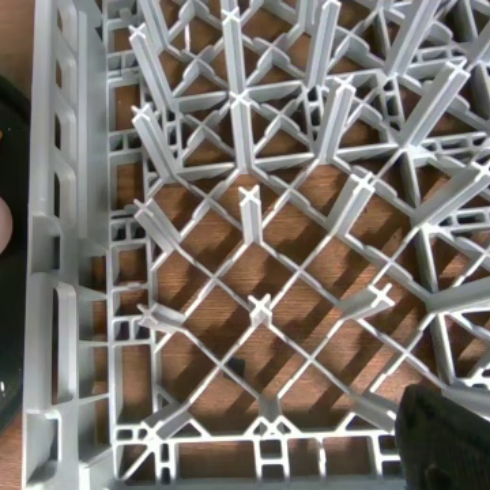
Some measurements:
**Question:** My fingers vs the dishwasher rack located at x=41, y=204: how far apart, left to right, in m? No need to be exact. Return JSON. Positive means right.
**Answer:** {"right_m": -0.07}

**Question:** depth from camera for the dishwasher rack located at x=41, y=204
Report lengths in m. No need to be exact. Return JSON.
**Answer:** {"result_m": 0.23}

